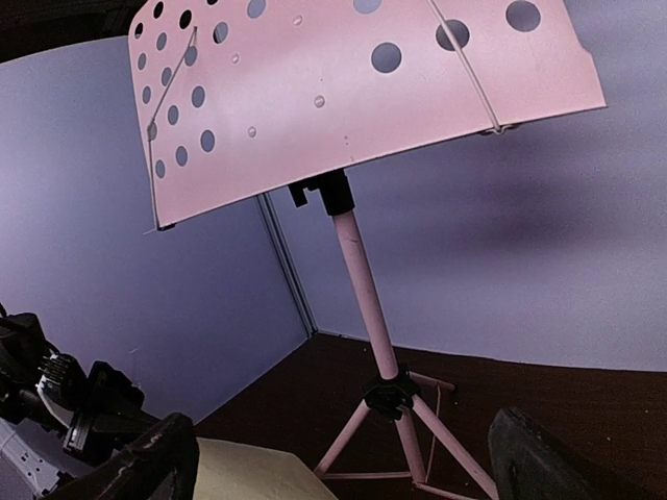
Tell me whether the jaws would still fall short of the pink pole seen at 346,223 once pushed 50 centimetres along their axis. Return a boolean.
false
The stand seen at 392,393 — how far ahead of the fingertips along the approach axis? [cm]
approx. 17.8 centimetres
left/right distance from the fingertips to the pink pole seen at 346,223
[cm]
right by 0.5 centimetres
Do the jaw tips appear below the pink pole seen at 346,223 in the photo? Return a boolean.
true
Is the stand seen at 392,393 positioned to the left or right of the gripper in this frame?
right
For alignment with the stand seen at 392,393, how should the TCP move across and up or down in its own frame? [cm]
right by 5.1 centimetres; down by 17.1 centimetres
